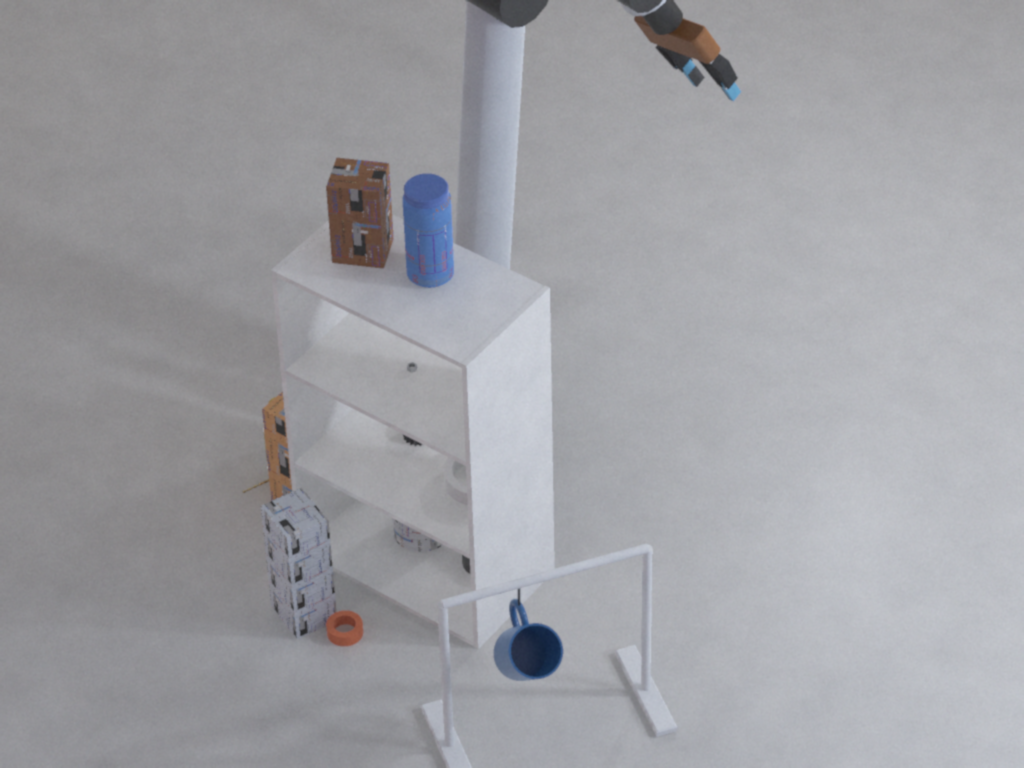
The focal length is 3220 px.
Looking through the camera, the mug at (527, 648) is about 4.30 m away.
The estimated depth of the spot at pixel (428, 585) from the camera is 4.59 m.
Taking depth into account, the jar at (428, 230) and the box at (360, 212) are 0.10 m apart.
